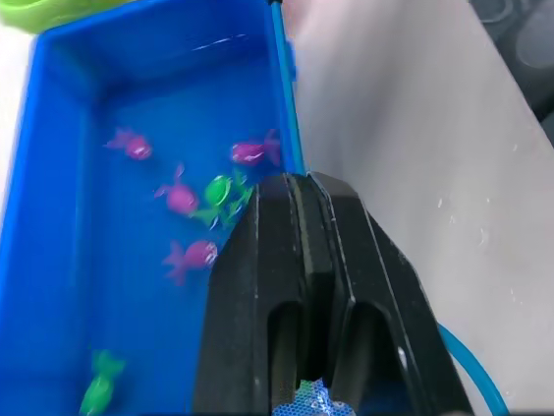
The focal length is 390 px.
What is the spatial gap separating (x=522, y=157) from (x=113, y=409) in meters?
0.310

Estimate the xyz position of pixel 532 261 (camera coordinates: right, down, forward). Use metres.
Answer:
(0.156, 0.032, 0.231)

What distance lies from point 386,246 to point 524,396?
0.658 feet

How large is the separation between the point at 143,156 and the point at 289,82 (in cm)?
13.7

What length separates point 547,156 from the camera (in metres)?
0.258

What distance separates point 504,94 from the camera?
0.948 ft

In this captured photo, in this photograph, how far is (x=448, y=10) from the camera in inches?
13.38

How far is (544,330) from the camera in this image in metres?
0.213

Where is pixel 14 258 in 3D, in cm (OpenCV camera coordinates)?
(-15.3, 2.9, 22.3)

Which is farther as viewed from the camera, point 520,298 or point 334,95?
point 334,95

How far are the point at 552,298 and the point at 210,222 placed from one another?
21.4 cm

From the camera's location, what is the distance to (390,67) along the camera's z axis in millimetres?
327

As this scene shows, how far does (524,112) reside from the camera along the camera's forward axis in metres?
0.278

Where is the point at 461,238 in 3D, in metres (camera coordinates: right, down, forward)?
(0.120, 0.020, 0.250)

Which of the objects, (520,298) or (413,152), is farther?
(413,152)

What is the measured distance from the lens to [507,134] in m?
0.274

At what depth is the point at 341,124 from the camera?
0.310 m

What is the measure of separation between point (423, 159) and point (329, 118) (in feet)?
0.268

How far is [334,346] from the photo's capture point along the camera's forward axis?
0.064 metres

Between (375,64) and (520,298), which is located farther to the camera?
(375,64)

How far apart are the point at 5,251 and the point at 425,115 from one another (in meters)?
0.300
